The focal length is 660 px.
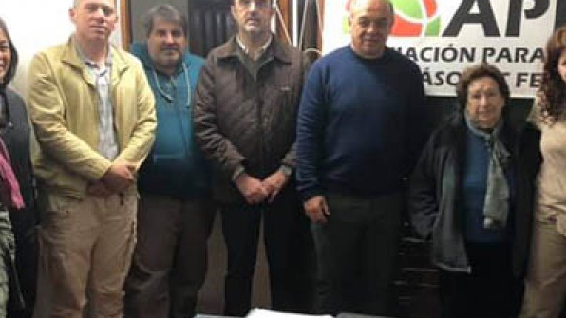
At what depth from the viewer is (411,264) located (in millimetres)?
3158

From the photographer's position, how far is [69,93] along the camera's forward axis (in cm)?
257

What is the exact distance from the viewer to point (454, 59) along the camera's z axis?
2914mm

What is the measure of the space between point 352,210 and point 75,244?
3.56ft

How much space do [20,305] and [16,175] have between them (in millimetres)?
497

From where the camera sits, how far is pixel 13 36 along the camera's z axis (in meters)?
2.85

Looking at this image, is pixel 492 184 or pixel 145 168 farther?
pixel 145 168

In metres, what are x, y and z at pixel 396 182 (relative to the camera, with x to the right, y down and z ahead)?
(0.47, 0.10, 2.68)

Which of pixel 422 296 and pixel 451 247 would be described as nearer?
pixel 451 247

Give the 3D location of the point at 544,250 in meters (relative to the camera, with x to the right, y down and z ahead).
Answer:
(0.94, 0.33, 2.30)

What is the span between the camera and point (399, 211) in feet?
8.88

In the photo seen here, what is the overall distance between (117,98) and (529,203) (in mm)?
1616

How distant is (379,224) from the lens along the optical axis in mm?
2671

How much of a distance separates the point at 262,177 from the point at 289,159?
0.46 ft

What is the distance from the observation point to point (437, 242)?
96.1 inches

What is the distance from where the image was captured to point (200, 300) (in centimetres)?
350

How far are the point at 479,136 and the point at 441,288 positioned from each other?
2.03 ft

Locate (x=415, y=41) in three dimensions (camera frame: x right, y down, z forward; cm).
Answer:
(60, -53, 296)

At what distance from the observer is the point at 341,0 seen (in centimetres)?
305

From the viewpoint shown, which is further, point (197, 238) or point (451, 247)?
point (197, 238)

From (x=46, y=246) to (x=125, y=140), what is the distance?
510 mm
